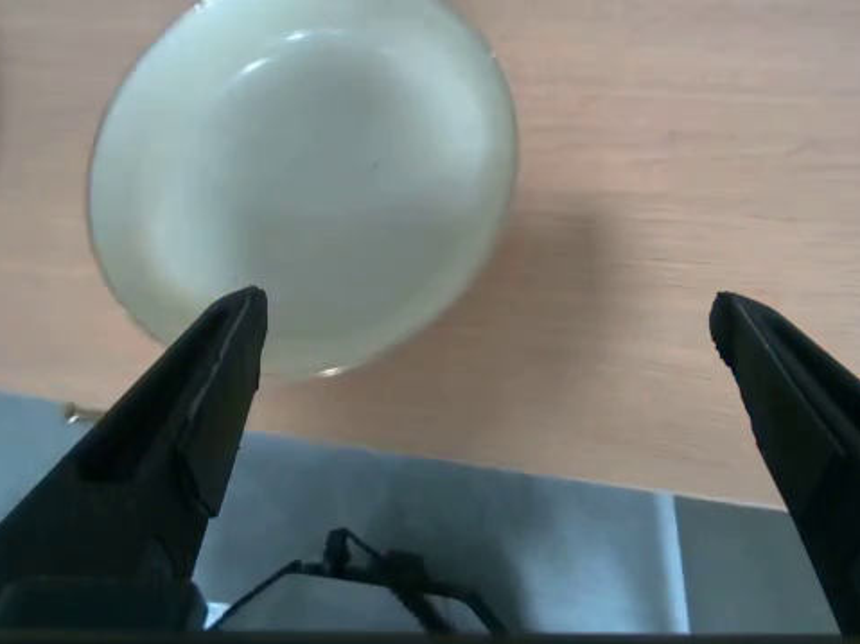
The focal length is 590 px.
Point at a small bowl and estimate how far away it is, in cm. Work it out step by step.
Position in the image: (302, 171)
Edge pixels: (90, 189), (512, 189)
Apparent size = 512 - 90 = 422 px
True size: about 14.9 cm
Distance from the camera = focal length * true size / apparent size = 590 * 14.9 / 422 = 20.8 cm
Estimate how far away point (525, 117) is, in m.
0.226
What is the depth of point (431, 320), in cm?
19.8
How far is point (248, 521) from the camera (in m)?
0.981
